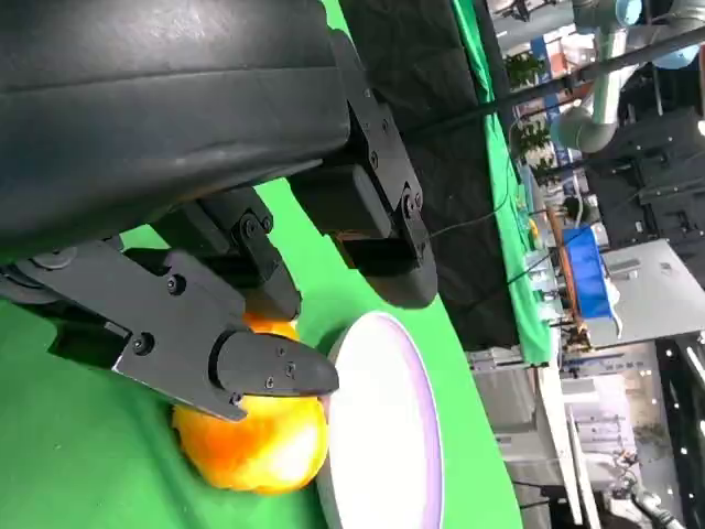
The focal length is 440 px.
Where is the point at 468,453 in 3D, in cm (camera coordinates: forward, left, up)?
(56.5, -14.4, -24.6)

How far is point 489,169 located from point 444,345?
0.500m

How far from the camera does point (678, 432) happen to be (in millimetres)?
5159

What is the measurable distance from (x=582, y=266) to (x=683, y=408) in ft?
18.338

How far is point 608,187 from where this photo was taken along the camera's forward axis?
227.6 cm

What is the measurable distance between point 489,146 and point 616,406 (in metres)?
6.098

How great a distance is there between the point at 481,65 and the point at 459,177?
0.232m

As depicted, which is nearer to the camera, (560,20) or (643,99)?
(560,20)

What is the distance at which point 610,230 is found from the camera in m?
2.237

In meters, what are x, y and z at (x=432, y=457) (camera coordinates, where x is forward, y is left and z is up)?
(0.391, -0.067, -0.174)

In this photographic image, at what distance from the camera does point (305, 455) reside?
7.45 inches

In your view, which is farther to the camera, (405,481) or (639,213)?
(639,213)

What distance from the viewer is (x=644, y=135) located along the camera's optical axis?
2.225 meters

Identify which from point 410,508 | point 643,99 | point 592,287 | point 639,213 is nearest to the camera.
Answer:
point 410,508

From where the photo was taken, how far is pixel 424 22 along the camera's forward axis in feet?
2.703

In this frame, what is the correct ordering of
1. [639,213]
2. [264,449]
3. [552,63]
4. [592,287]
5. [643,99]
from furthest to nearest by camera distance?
[552,63]
[643,99]
[639,213]
[592,287]
[264,449]

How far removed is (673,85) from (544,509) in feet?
15.601

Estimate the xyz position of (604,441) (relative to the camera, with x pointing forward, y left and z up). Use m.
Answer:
(5.714, -3.270, -2.343)

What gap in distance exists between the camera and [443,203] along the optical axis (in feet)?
3.275

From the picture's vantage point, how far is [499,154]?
0.990 m

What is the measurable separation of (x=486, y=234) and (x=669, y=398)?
579.8cm

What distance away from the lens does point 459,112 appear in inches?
34.67
